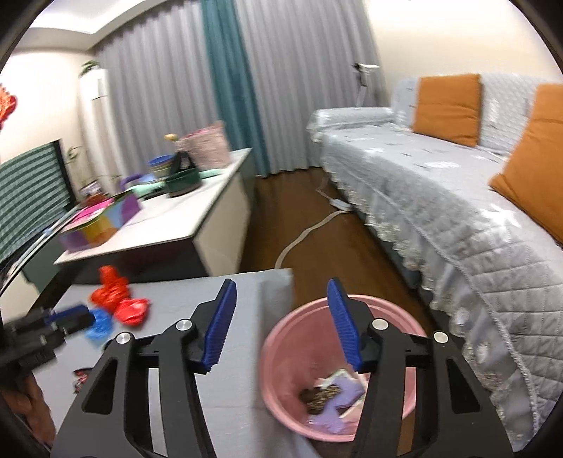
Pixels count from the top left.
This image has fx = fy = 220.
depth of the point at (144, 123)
Roughly 1.794 meters from the viewpoint.
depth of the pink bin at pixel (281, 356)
Roughly 0.321 meters from the viewpoint.
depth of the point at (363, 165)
Roughly 0.803 meters from the viewpoint.
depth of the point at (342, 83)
Roughly 1.748 meters from the viewpoint.
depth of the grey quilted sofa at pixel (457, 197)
Roughly 0.323 meters from the viewpoint.
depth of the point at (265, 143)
Roughly 2.024 meters from the viewpoint.
